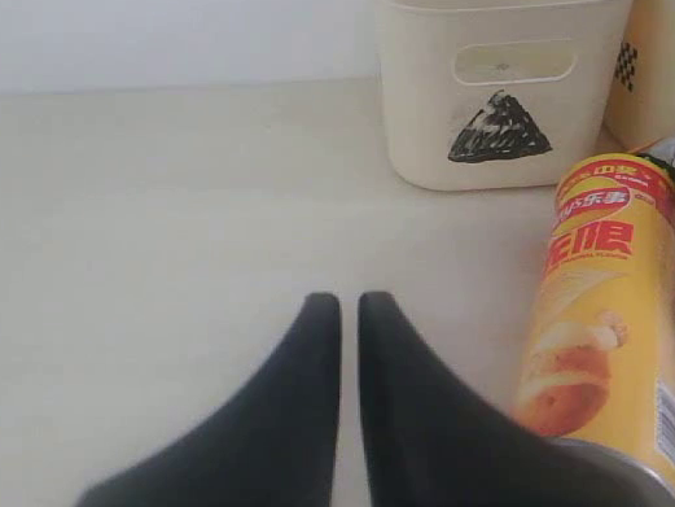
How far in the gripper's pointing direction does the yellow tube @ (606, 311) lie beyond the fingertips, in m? 0.134
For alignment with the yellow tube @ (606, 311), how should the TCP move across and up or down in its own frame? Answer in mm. right: 106, down: 71
